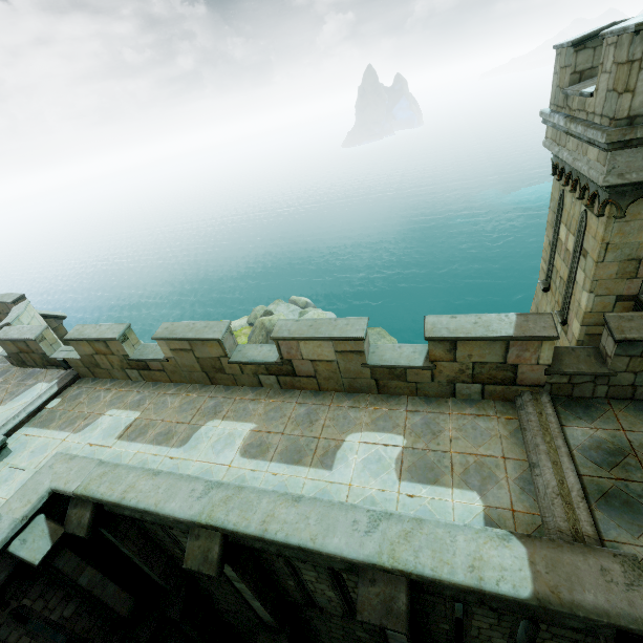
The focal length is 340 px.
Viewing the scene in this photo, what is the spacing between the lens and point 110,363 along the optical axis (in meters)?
10.9

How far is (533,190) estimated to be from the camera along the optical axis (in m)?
70.3

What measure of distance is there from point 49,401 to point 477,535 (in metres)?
12.8

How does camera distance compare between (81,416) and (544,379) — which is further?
(81,416)

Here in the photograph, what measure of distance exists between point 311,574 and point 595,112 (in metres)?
9.95

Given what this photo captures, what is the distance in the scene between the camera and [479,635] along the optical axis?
612 centimetres

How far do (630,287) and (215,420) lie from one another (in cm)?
954

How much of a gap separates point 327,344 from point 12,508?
24.7 feet

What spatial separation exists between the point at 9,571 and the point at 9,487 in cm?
240

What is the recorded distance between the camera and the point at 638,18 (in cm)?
482

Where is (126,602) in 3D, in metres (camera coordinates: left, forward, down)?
(5.19, 8.80, 7.47)

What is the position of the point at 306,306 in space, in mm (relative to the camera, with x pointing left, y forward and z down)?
(1649, 37176, -1611)

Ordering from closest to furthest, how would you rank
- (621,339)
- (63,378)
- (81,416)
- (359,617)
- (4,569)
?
(359,617)
(621,339)
(4,569)
(81,416)
(63,378)

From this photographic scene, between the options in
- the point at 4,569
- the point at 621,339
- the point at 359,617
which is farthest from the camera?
the point at 4,569

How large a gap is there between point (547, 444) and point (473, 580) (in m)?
2.86

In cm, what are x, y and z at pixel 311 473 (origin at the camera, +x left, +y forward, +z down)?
(22, 687, 313)

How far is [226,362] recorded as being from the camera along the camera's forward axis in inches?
363

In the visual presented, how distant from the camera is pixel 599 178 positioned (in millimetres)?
5560

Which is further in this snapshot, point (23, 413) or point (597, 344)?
point (23, 413)

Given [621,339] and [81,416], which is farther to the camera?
[81,416]

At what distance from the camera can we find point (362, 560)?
487 centimetres

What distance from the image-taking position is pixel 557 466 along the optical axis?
5.68 meters

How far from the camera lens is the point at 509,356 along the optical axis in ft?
22.0
